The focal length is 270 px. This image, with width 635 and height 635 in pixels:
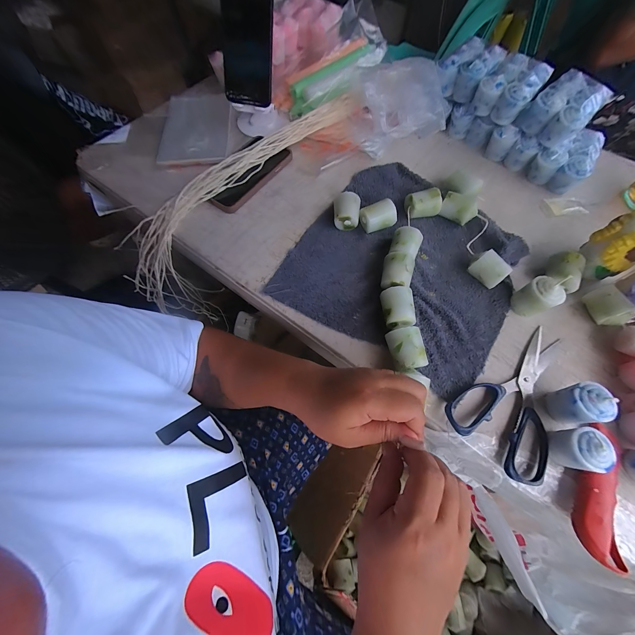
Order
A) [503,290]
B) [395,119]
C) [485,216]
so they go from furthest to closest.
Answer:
[395,119] → [485,216] → [503,290]

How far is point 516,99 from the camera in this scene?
39.4cm

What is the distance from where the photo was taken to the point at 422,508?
17.6 centimetres

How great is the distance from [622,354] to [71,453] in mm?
538

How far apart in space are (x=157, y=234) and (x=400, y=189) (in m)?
0.38

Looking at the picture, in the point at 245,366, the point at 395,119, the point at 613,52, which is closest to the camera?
the point at 245,366

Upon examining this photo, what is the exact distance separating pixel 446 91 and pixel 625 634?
742 millimetres

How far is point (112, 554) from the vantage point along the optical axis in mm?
158

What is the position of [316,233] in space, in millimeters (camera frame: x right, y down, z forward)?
(-1, -122, 397)

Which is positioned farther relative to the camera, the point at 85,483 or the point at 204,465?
the point at 204,465

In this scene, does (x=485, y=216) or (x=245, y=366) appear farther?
(x=485, y=216)

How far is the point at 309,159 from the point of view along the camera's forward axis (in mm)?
464

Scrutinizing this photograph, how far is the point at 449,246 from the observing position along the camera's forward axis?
1.294ft

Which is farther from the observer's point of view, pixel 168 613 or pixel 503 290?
pixel 503 290

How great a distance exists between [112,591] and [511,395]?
0.37 metres

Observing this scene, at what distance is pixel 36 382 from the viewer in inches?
6.30

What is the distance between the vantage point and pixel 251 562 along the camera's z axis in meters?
0.22

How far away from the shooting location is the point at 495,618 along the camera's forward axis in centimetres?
49.0

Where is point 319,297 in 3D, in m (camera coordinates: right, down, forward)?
(0.003, -0.026, 0.355)

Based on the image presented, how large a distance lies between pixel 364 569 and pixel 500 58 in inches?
27.16

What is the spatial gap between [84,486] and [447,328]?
35.5 centimetres

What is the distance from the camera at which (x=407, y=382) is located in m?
0.23

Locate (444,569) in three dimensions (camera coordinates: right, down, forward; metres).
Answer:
(0.078, 0.155, 0.167)
